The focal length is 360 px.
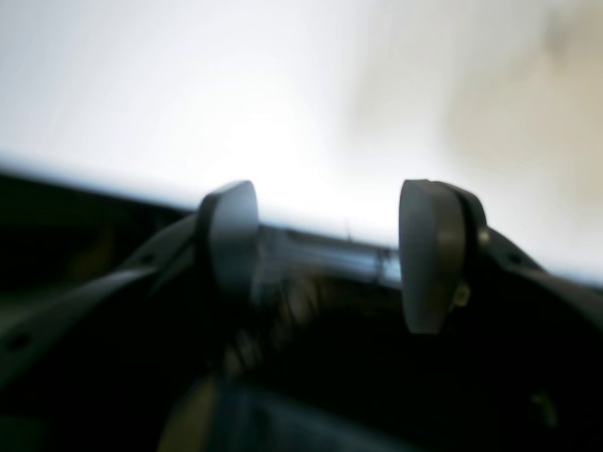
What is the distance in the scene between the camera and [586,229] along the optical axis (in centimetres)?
12.3

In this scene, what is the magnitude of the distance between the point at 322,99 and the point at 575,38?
10.8cm

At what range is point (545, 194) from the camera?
13.0 centimetres

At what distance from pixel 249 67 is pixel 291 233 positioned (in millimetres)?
92

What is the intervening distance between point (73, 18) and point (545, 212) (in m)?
0.310

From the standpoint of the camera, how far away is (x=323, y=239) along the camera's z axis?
17.0 cm

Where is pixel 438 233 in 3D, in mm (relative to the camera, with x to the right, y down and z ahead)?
(30, 2, 75)

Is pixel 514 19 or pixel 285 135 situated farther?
pixel 285 135

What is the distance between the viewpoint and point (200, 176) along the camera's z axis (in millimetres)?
203

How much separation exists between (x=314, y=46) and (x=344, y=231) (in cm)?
9.4

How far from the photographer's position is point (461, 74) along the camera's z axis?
0.481ft

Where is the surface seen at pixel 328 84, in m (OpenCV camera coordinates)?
(0.014, -0.069, 0.173)

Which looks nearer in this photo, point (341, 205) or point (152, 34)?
point (341, 205)

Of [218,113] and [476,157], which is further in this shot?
[218,113]

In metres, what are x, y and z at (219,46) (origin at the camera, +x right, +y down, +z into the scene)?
(-0.044, -0.099, 0.201)

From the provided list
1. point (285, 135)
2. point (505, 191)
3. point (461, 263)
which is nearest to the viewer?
point (461, 263)

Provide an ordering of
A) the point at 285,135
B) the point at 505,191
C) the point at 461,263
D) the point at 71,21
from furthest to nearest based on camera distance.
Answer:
the point at 71,21
the point at 285,135
the point at 505,191
the point at 461,263

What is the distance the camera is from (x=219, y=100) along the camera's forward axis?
0.655 ft

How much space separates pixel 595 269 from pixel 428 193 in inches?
3.63

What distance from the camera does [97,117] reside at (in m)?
0.238

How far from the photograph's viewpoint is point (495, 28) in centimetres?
14.2

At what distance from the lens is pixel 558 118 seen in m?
0.130

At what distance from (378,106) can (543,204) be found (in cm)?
8.1
